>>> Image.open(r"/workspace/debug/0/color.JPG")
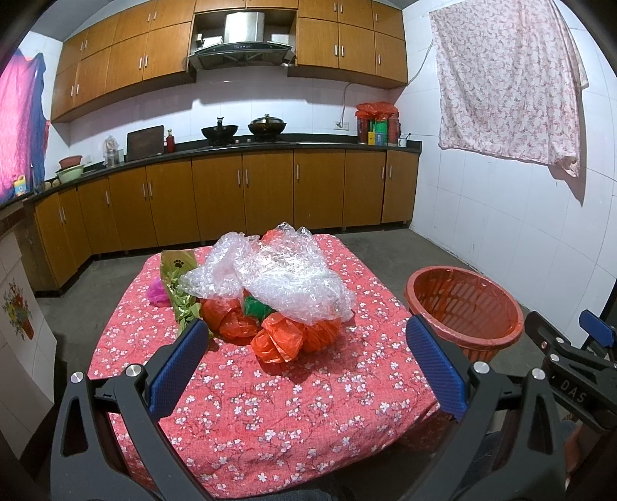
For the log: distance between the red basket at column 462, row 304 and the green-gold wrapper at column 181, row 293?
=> 62.5cm
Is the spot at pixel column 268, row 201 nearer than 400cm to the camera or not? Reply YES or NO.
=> YES
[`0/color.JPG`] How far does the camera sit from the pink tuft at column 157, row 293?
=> 37.2cm
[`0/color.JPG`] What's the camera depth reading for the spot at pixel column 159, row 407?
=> 5.5cm
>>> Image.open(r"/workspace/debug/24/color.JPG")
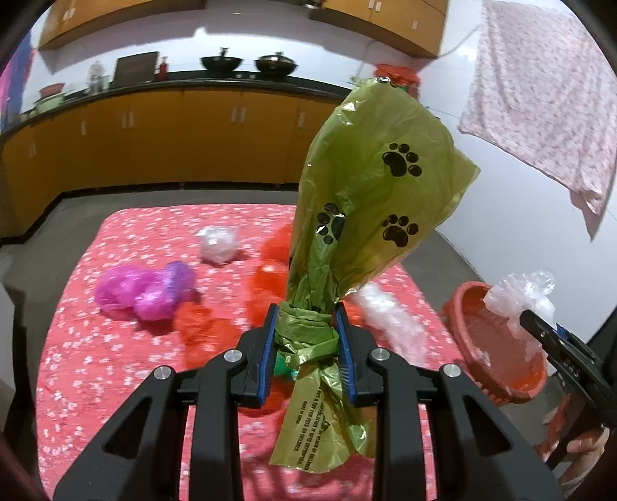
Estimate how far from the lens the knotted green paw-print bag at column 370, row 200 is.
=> 8.7cm
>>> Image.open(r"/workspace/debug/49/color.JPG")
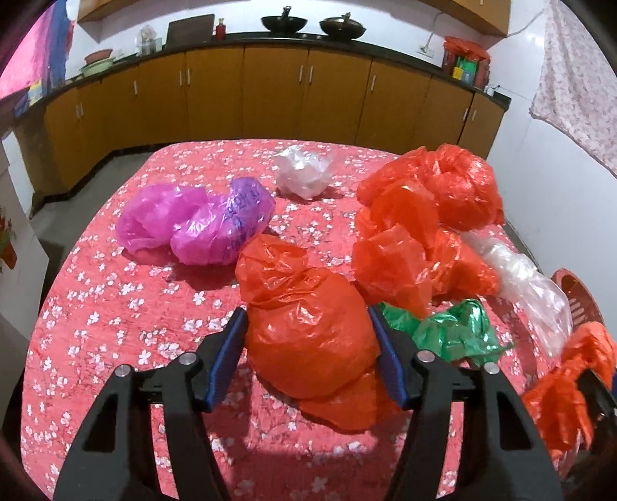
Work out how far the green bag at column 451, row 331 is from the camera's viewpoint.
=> 10.2cm
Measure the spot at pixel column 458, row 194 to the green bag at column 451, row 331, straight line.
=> 9.9cm
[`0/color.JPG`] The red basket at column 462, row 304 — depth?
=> 50.4cm
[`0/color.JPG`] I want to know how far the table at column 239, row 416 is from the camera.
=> 20.6cm
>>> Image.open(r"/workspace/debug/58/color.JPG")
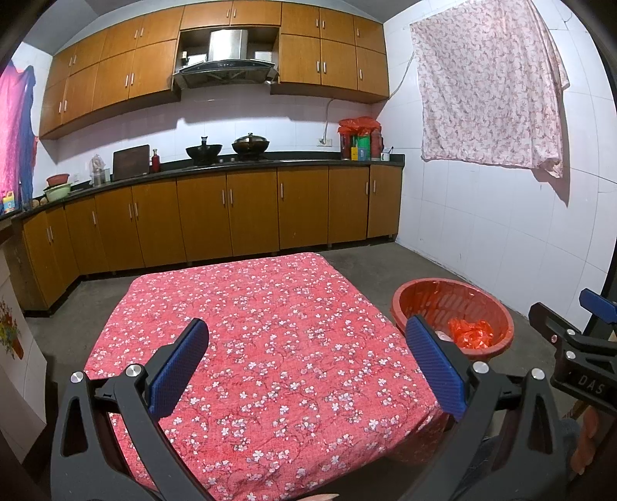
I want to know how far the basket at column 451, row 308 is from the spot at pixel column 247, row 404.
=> 51.7cm
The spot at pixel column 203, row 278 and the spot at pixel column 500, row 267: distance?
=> 161.2cm
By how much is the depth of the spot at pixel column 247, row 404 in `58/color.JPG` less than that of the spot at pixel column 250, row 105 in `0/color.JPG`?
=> 162.0cm
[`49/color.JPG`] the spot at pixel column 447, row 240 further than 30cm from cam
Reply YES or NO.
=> NO
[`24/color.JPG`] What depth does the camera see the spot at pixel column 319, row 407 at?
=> 7.9cm
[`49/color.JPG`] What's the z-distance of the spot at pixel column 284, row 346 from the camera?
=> 8.7cm
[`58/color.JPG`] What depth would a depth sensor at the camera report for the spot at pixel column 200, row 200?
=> 156.5cm
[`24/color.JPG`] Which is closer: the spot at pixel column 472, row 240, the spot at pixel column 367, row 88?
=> The spot at pixel column 367, row 88
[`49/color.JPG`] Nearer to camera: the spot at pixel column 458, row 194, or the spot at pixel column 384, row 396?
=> The spot at pixel column 384, row 396
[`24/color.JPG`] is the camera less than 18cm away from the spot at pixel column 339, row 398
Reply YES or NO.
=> YES
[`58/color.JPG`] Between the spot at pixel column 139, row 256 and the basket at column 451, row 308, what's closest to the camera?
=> The basket at column 451, row 308
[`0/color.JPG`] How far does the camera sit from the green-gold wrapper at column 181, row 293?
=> 34.4cm
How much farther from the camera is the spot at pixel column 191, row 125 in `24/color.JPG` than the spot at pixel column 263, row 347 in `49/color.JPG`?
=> 111.3cm
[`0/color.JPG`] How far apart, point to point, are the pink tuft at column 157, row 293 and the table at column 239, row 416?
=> 28.1cm
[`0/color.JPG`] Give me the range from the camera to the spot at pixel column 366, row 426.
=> 19.8cm
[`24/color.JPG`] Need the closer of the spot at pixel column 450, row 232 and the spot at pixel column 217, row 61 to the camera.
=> The spot at pixel column 217, row 61
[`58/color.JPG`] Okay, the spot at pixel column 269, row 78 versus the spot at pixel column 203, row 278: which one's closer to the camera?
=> The spot at pixel column 203, row 278
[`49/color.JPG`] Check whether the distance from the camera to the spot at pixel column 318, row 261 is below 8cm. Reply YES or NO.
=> NO
